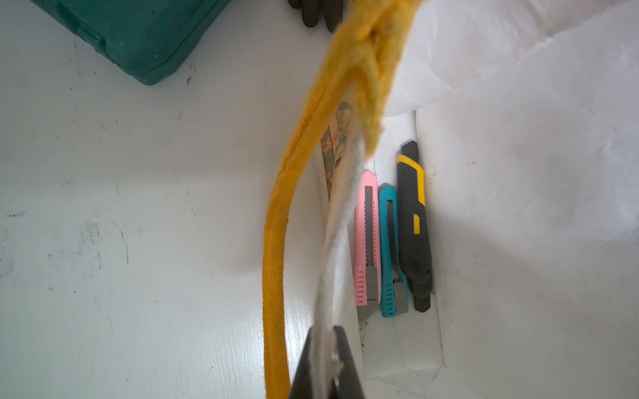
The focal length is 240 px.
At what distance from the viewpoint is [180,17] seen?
20.6 centimetres

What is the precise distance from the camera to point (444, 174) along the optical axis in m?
0.257

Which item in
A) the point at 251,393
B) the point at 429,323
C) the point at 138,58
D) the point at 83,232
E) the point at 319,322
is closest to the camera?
the point at 319,322

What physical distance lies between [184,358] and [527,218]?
1.087 ft

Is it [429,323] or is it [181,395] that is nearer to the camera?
[181,395]

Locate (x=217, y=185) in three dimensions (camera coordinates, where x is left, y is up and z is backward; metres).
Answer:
(0.104, 0.013, -0.248)

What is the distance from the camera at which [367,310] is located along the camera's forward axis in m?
0.271

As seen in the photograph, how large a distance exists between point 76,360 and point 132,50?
0.254 m

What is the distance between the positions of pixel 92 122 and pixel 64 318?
166 mm

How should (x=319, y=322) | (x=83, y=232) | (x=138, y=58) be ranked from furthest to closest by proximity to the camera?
1. (x=83, y=232)
2. (x=138, y=58)
3. (x=319, y=322)

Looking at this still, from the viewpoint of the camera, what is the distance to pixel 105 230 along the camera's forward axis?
226mm

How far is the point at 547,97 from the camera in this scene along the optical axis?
143 millimetres

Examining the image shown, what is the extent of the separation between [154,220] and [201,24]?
17.9 cm

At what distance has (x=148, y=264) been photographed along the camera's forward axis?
0.232m

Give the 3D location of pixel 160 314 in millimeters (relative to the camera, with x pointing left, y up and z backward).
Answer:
(152, -103, -233)

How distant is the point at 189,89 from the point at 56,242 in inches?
6.89

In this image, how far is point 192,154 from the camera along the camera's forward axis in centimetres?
24.4

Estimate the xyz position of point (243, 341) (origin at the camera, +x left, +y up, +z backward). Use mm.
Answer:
(78, -137, -247)

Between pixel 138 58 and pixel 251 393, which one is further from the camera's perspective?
pixel 251 393

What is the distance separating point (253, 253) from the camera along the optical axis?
0.828ft

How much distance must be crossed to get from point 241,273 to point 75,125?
0.642 feet

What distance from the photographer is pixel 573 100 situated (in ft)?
0.439

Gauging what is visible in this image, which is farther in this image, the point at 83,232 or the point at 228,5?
the point at 228,5
